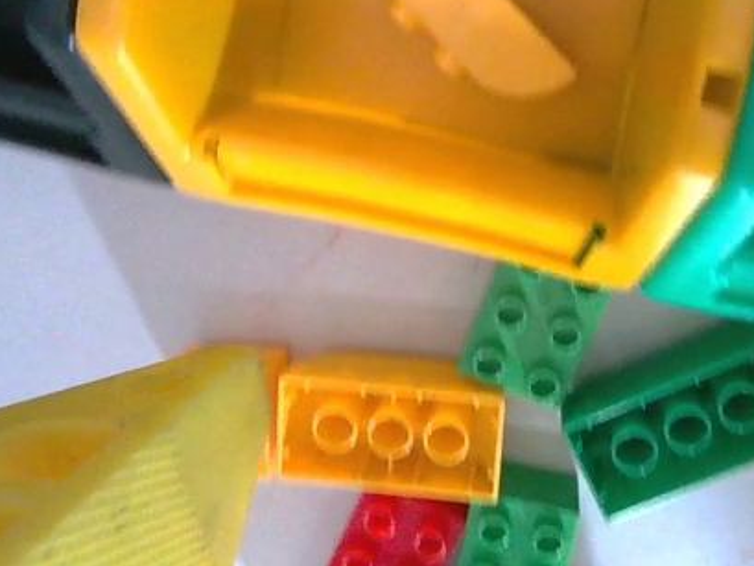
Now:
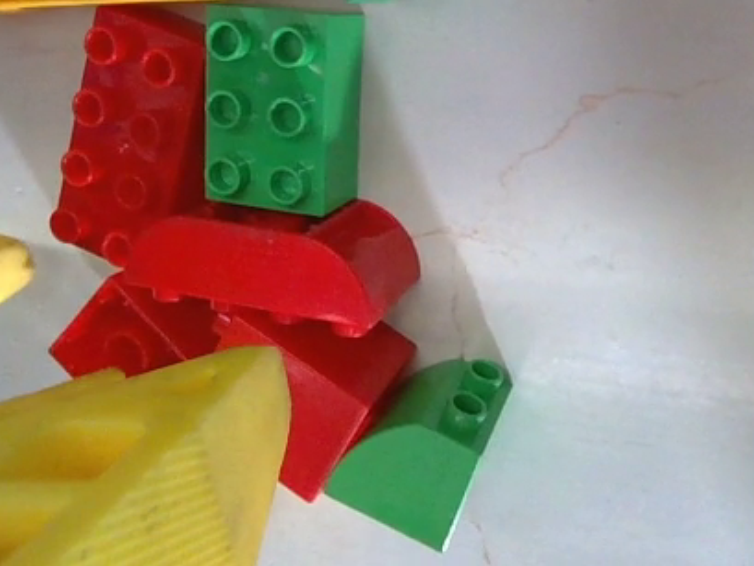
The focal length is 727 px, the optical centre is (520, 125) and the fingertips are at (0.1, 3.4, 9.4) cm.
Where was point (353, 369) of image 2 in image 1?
out of view
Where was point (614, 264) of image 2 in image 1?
out of view
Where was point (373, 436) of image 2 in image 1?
out of view
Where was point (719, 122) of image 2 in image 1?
out of view
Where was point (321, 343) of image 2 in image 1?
out of view
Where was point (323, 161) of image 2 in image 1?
out of view
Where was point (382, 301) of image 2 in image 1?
out of view
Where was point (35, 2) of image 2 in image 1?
[319, 478]
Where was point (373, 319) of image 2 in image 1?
out of view
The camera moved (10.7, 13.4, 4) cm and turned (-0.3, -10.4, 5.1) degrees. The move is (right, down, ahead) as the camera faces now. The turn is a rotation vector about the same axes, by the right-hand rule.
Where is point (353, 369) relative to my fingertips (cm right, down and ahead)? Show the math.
Same point in image 1: out of view, so can't triangulate
Estimated depth ~ 16.9 cm
Right of the camera = (x - centre x) * depth / focal length = (353 - 520) * 16.9 / 727 = -3.9 cm
Down from the camera = (y - centre y) * depth / focal length = (369 - 125) * 16.9 / 727 = 5.7 cm
From the fingertips = (right, down, depth) - fingertips = (-3.9, 5.7, 16.9) - (0.1, 3.4, 9.4) = (-4.0, 2.3, 7.5) cm
Between the fingers? no
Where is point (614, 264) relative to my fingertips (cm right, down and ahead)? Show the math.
Same point in image 1: out of view, so can't triangulate
Estimated depth ~ 17.7 cm
Right of the camera = (x - centre x) * depth / focal length = (614 - 520) * 17.7 / 727 = 2.3 cm
Down from the camera = (y - centre y) * depth / focal length = (264 - 125) * 17.7 / 727 = 3.4 cm
From the fingertips = (right, down, depth) - fingertips = (2.3, 3.4, 17.7) - (0.1, 3.4, 9.4) = (2.2, 0.0, 8.3) cm
Between the fingers? no
